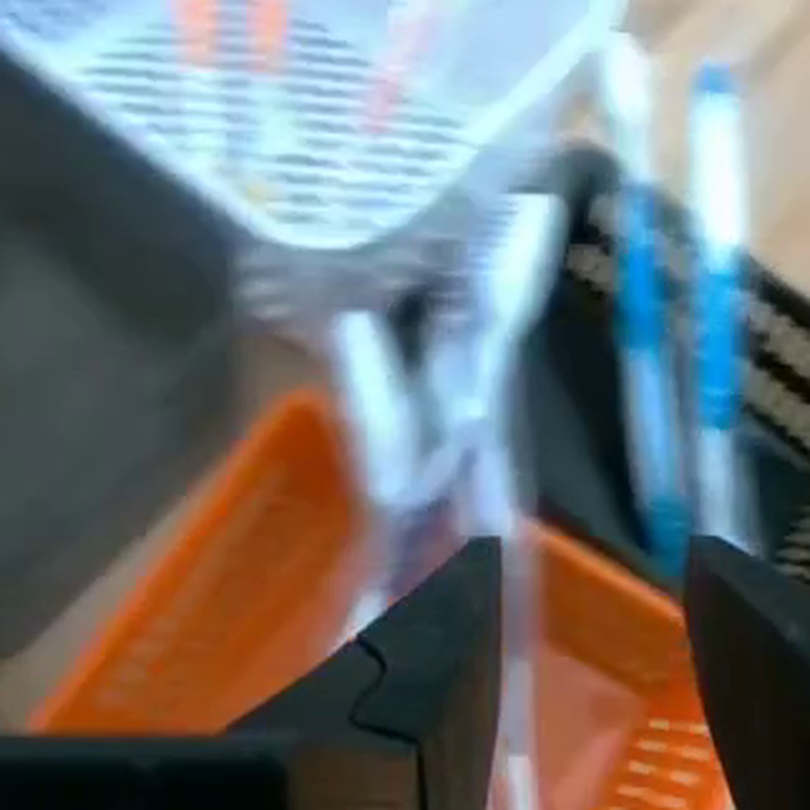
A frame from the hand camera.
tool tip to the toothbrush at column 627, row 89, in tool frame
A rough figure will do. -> right by 3 cm / up by 7 cm / forward by 19 cm
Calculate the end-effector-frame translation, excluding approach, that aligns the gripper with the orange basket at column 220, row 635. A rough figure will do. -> left by 10 cm / down by 8 cm
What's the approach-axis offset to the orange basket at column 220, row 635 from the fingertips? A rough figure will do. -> 11 cm
